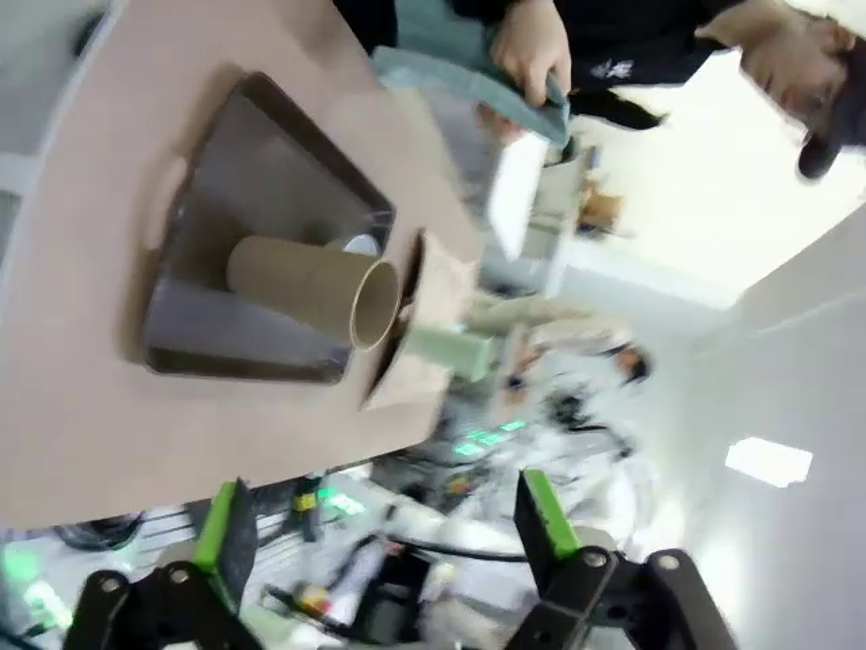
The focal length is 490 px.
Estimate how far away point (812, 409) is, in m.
2.094
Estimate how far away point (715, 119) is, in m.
3.735
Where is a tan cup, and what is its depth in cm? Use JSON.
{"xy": [344, 294], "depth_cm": 39.8}
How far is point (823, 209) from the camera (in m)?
3.476
